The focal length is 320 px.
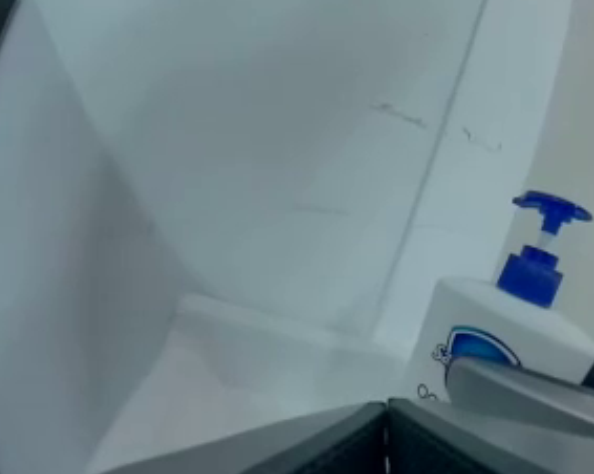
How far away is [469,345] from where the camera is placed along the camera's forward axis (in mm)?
129

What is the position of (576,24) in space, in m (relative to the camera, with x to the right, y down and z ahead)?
(0.448, -0.384, 0.344)

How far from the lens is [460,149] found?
0.23m

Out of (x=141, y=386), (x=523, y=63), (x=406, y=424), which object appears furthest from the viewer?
(x=523, y=63)

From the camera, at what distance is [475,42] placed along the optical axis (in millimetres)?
221

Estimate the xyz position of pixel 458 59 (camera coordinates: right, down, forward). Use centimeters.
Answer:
(12.9, -15.5, 22.5)

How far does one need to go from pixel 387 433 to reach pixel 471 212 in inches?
8.29

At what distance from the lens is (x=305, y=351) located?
0.25 metres

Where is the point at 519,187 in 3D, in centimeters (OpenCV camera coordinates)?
(19.6, -4.7, 23.5)

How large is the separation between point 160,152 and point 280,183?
0.10 meters

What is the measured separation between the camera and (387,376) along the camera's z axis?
0.24m

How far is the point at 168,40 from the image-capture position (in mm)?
241

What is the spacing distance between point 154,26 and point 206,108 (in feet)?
0.29

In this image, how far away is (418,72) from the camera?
0.754 feet

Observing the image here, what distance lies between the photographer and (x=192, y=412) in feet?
0.61

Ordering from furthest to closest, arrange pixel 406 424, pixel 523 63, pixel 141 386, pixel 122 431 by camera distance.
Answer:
pixel 523 63 > pixel 141 386 > pixel 122 431 > pixel 406 424

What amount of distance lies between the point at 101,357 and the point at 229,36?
0.29 m

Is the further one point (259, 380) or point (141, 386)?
point (259, 380)

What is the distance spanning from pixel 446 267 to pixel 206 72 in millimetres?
255

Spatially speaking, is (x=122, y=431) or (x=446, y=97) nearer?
(x=122, y=431)

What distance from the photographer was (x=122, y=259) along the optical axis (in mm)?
265

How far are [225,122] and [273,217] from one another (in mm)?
83
